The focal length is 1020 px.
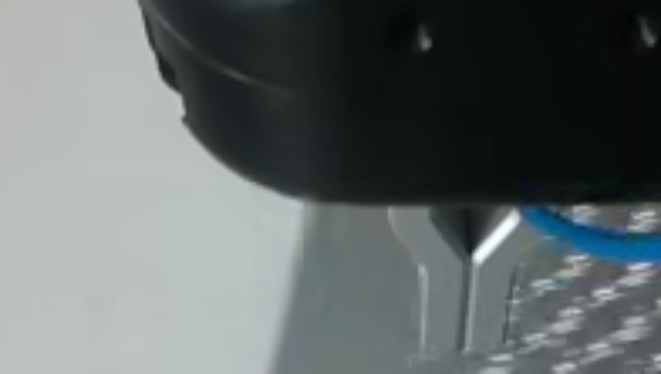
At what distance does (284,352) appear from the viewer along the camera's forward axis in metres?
0.33

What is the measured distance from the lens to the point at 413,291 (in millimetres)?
337

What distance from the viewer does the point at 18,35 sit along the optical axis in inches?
16.59

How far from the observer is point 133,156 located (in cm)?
38.2

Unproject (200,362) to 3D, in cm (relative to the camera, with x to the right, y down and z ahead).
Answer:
(-4.3, 5.7, 33.4)

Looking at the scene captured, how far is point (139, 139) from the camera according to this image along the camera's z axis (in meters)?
0.39

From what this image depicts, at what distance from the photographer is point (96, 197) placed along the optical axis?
1.230ft

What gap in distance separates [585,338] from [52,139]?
0.21 m

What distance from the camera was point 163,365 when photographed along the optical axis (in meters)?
0.34

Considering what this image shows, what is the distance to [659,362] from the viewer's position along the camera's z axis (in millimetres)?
311

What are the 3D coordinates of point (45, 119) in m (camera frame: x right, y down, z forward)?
(-0.107, -0.025, 0.397)

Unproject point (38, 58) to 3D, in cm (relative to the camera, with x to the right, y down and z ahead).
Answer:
(-11.3, -4.9, 41.3)

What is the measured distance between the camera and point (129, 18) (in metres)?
0.42
